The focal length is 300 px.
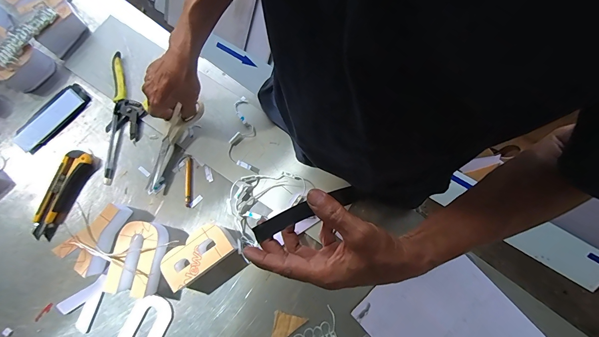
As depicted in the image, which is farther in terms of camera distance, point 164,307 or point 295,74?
point 164,307

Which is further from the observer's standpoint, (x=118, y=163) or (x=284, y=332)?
(x=118, y=163)

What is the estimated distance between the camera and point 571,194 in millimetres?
303

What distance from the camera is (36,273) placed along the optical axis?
19.83 inches

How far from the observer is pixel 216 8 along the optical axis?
0.425 metres

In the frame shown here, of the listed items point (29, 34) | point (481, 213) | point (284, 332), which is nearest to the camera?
point (481, 213)

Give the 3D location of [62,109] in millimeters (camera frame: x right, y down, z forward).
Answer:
(-447, -112, 567)

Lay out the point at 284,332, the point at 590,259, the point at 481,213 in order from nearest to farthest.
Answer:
the point at 481,213
the point at 284,332
the point at 590,259

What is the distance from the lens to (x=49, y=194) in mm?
518

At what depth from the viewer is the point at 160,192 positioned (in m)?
0.531

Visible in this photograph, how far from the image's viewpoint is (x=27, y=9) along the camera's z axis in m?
0.566

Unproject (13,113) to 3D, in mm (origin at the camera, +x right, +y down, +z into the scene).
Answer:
(-542, -104, 570)

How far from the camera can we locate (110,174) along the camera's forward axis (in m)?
0.539

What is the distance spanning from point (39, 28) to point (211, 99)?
332mm

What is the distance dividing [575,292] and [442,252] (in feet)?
4.453

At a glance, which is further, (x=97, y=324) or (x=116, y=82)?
(x=116, y=82)

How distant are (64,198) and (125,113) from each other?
178 mm

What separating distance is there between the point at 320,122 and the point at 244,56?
1149 mm

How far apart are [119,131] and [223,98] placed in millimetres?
200

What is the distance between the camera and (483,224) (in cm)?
30.0

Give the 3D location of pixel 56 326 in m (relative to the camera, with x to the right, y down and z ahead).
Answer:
(-0.393, 0.254, 0.486)

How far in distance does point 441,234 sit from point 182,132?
0.450 meters

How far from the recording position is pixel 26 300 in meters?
0.496
